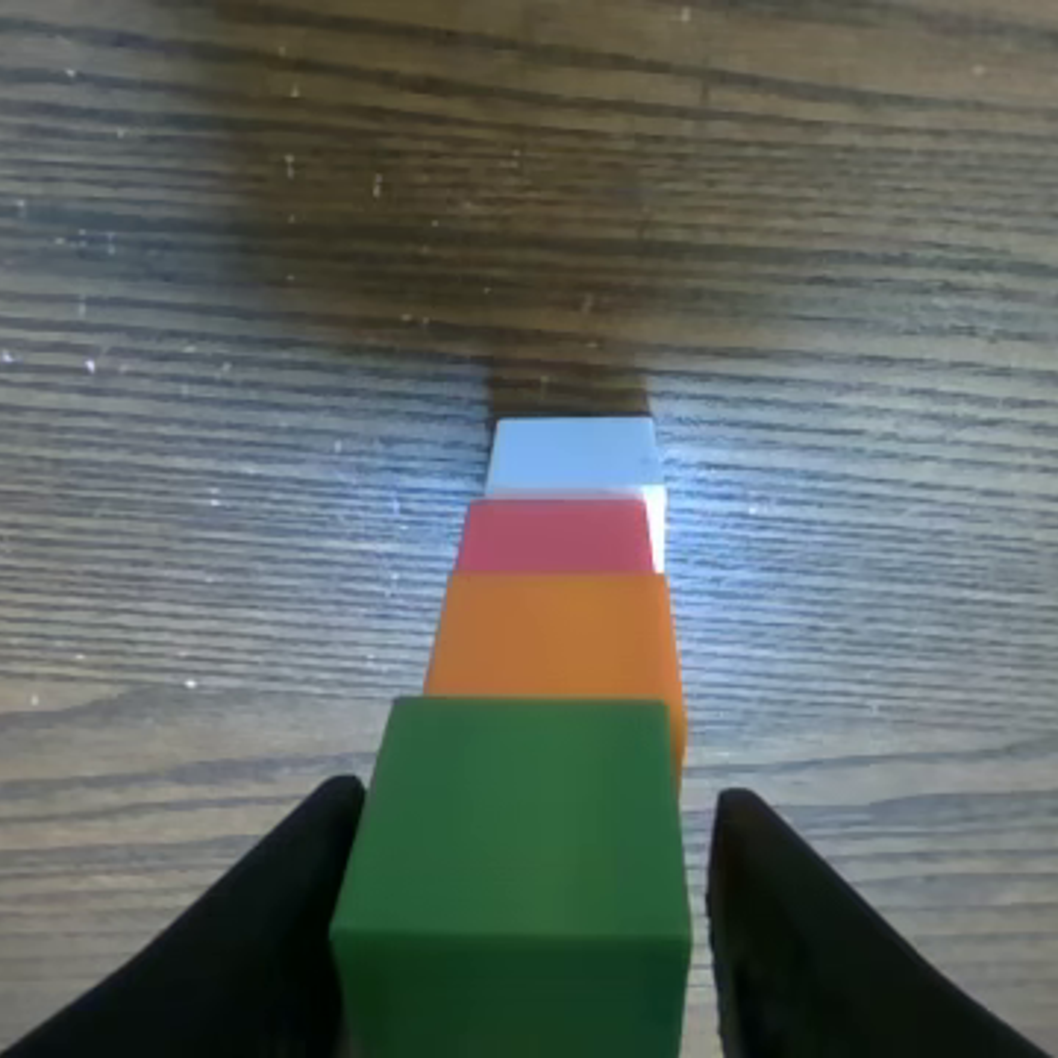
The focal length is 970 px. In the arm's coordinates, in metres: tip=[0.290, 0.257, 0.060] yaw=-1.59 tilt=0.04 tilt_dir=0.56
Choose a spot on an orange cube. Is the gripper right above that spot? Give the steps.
Orange cube: at (556, 636)
Spot straight below the gripper: (556, 522)
Gap right in the picture: about 0.002 m
Gap up in the picture: about 0.016 m, ignoring height (the point only appears below the landing spot because of the viewpoint)
Picture right, in the arm's axes = (cos(yaw), sin(yaw)) = (cos(-1.59), sin(-1.59)) = (-0.019, -1.000)
Picture up, in the arm's axes = (-sin(yaw), cos(yaw)) = (1.000, -0.019)
Move = gap right * picture right + gap up * picture up = 0.002 * (-0.019, -1.000) + 0.016 * (1.000, -0.019) = (0.016, -0.002) m
Target = tip + move = (0.290, 0.257) + (0.016, -0.002) = (0.306, 0.255) m
Distance to move = sqrt(0.016^2 + (-0.002)^2) = 0.016 m
Lined up (within 0.02 m)? 0.016 < 0.02, so yes
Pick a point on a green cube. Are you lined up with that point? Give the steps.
Green cube: at (515, 853)
Spot straight below the gripper: (556, 522)
Gap right in the picture: about -0.001 m
Gap up in the picture: about 0.016 m, ignoring height (the point only appears below the landing spot because of the viewpoint)
Picture right, in the arm's axes = (cos(yaw), sin(yaw)) = (cos(-1.59), sin(-1.59)) = (-0.019, -1.000)
Picture up, in the arm's axes = (-sin(yaw), cos(yaw)) = (1.000, -0.019)
Move = gap right * picture right + gap up * picture up = -0.001 * (-0.019, -1.000) + 0.016 * (1.000, -0.019) = (0.016, 0.001) m
Target = tip + move = (0.290, 0.257) + (0.016, 0.001) = (0.306, 0.258) m
Distance to move = sqrt(0.016^2 + 0.001^2) = 0.016 m
Lined up (within 0.02 m)? 0.016 < 0.02, so yes
